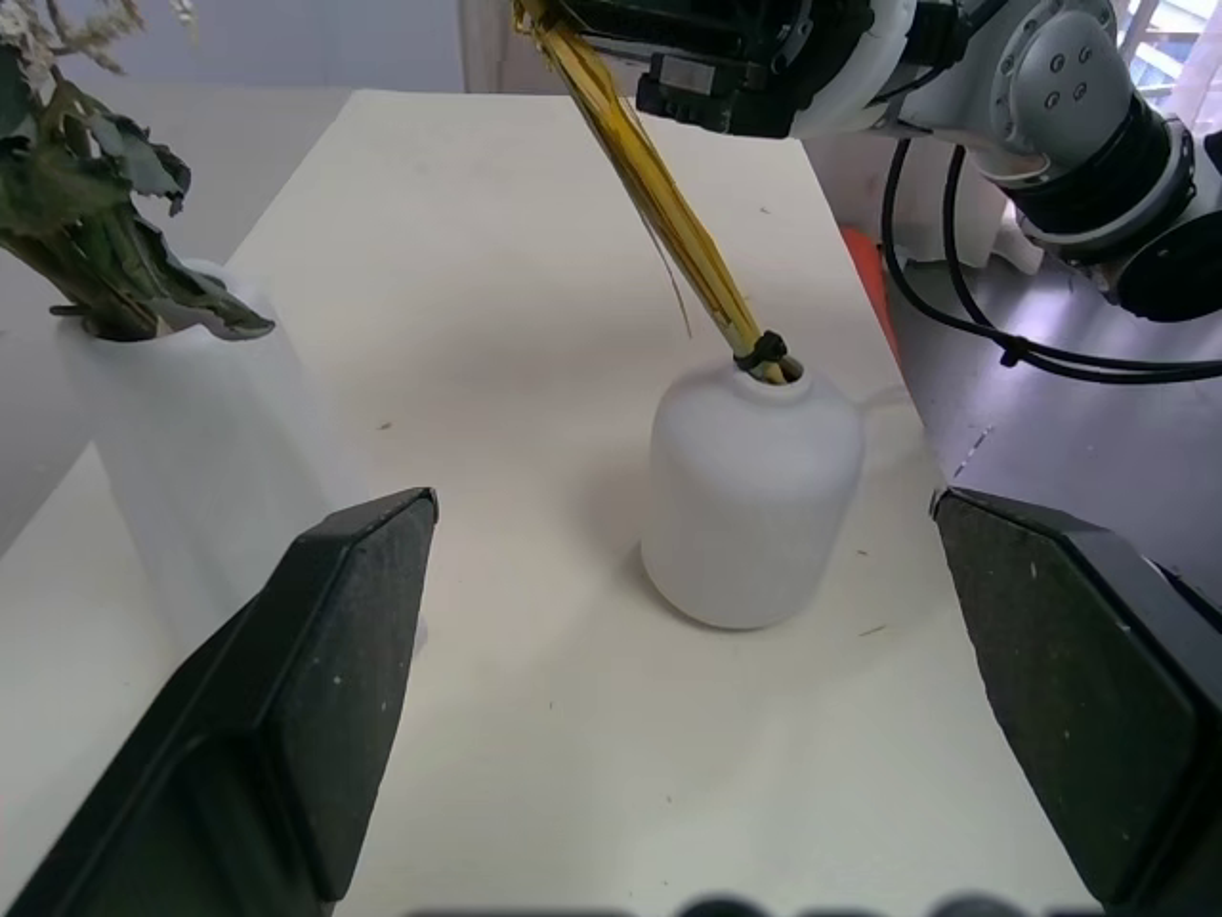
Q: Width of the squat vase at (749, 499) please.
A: 64 mm or so.
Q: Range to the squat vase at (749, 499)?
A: About 229 mm from the camera.
